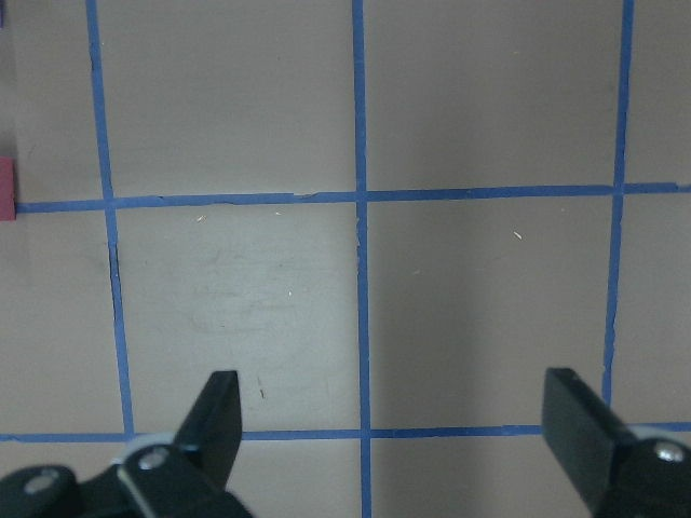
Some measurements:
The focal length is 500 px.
How far does pixel x=618, y=311 lie from the point of view of this shot?
48.4 cm
Given pixel x=66, y=469 and pixel x=185, y=360, return the one farther from the camera.
pixel x=185, y=360
Range to pixel x=578, y=352?
48.7 cm
